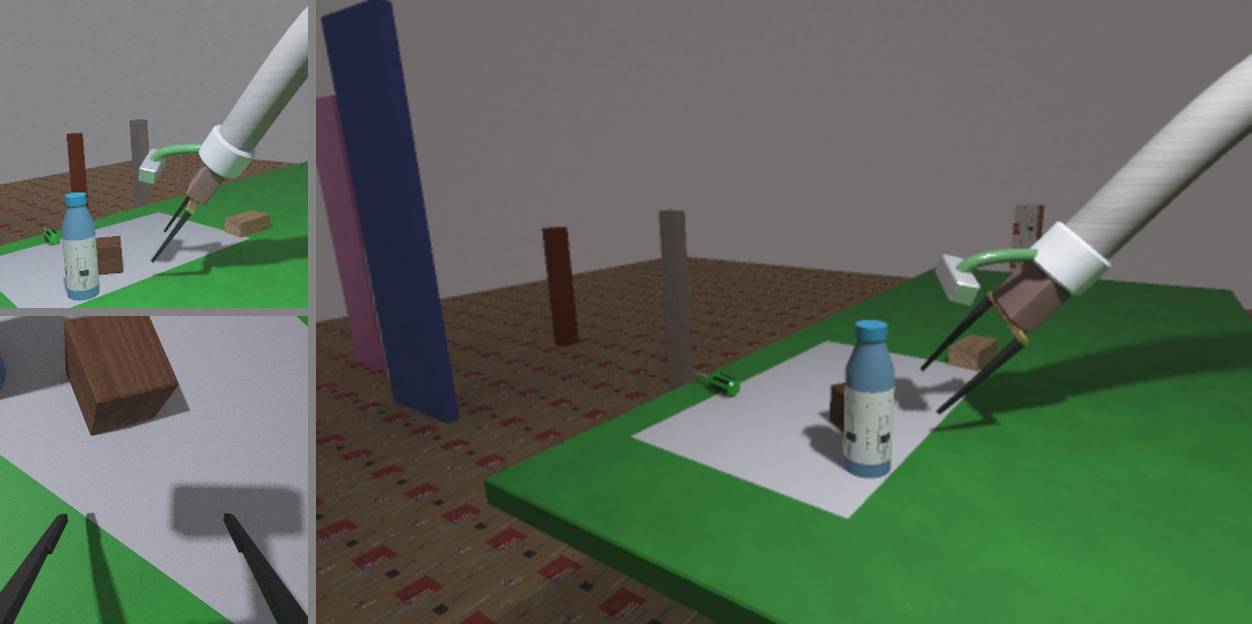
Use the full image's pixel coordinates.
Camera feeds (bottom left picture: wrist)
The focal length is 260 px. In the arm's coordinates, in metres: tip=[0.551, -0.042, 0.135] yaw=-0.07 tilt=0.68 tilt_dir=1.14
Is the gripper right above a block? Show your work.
Block: pixel (116, 370)
Where the gripper would land if lowered vertically: (129, 520)
Offset right in the picture ≈ -0.018 m
Offset up in the picture ≈ 0.075 m
Picture right, in the arm's axes = (cos(yaw), sin(yaw)) = (cos(-0.07), sin(-0.07)) = (0.998, -0.070)
Picture up, in the arm's axes = (-sin(yaw), cos(yaw)) = (0.070, 0.998)
Move = offset right × picture right + offset up × picture up = -0.018 × (0.998, -0.070) + 0.075 × (0.070, 0.998) = (-0.013, 0.076) m
Goal = tip + move = (0.551, -0.042) + (-0.013, 0.076) = (0.538, 0.034) m
Distance to move = √((-0.013)² + 0.076²) = 0.077 m
Lined up (within 0.02 m)? 0.077 ≥ 0.02, so no
